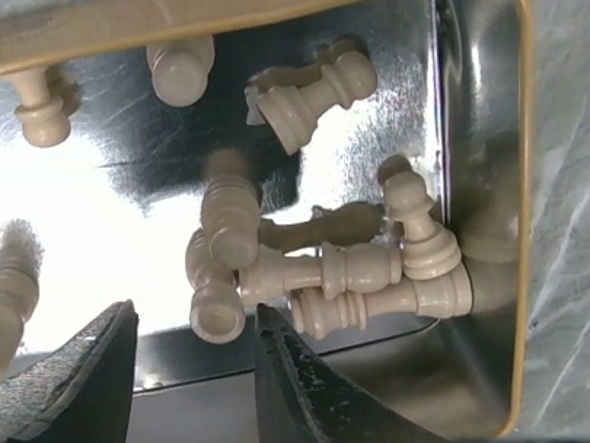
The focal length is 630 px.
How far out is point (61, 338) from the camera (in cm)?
18.3

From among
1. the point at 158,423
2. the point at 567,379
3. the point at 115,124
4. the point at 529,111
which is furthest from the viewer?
the point at 567,379

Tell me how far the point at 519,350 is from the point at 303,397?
0.07 m

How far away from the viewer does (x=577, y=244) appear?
0.644 feet

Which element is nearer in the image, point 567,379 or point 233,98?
point 233,98

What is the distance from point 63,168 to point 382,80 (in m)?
0.08

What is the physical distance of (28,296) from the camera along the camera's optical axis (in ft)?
0.55

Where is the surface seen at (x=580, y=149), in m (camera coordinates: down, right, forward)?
(-0.019, 0.077, 0.181)

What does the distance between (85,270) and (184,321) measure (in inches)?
1.32

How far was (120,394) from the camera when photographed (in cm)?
11.4

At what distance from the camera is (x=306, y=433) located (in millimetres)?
75

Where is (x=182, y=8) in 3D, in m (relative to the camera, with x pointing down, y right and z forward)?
(-0.039, -0.021, 0.114)

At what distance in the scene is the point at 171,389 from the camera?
0.645ft

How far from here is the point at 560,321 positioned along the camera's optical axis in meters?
0.21

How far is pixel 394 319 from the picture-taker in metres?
0.20

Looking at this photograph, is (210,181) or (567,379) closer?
(210,181)

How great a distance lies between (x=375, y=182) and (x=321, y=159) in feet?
0.06

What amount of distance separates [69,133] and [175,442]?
3.65 inches

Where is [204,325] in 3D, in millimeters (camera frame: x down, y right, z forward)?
(25, -22, 149)

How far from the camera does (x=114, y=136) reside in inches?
6.19

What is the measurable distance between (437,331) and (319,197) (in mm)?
60

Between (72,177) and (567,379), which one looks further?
(567,379)

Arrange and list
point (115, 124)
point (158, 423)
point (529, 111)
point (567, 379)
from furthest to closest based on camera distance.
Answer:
1. point (567, 379)
2. point (158, 423)
3. point (115, 124)
4. point (529, 111)
